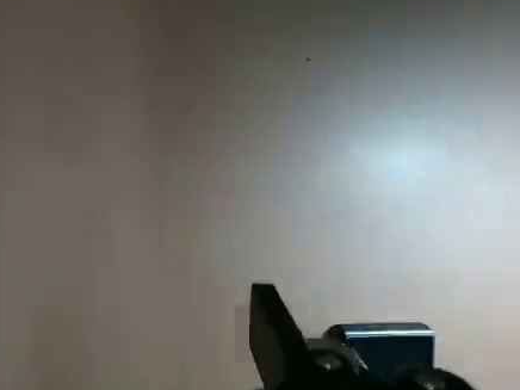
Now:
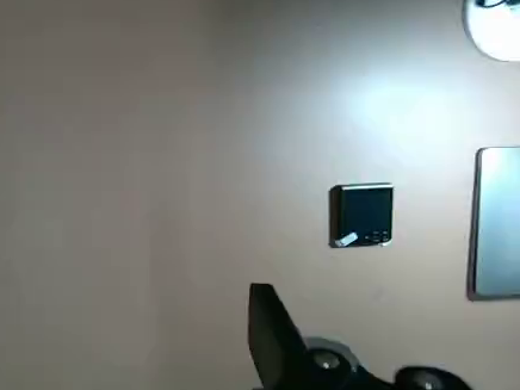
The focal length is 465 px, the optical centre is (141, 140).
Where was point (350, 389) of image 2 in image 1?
on the gripper
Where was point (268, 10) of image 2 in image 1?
[211, 32]
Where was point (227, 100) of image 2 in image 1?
[143, 181]
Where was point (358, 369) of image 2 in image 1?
on the gripper
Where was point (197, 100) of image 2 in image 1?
[94, 180]
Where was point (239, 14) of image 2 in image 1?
[161, 40]
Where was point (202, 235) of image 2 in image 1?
out of view
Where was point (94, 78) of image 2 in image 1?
out of view
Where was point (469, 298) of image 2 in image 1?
out of view
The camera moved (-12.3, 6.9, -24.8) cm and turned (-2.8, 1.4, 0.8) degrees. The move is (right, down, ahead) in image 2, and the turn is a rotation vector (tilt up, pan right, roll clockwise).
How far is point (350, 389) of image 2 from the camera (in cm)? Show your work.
In image 1: it moves with the camera, so can't triangulate
Depth ~ 8.8 cm
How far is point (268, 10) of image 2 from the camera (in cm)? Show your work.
In image 1: (211, 32)
Lens distortion: small
With the camera's turn undone = (211, 32) rotated by (2.8, -1.4, -0.8) degrees = (199, 7)
Parallax in x = 199 - 268 = -69 px
Pixels from centre = 199 - 141 = 58 px
Depth = (focal length * move right - pixels from centre * move ahead) / parallax = (465 * (-12.3) - 58 * (-24.8)) / (-69) = (-5719.5 - (-1438.4)) / (-69) = -4281.1 / (-69) = 62.0 cm
